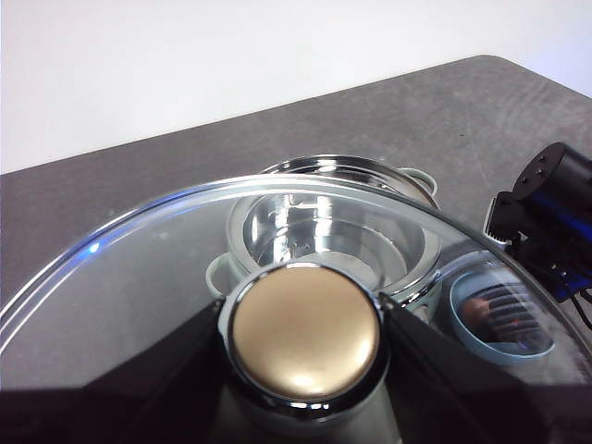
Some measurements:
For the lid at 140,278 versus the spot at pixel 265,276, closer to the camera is the spot at pixel 265,276.
